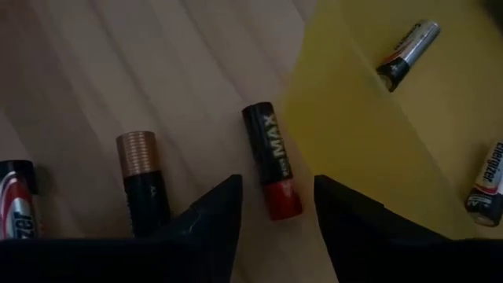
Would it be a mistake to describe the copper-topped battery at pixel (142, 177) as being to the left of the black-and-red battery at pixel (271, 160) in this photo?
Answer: no
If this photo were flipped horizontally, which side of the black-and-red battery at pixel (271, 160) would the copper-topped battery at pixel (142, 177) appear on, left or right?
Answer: right
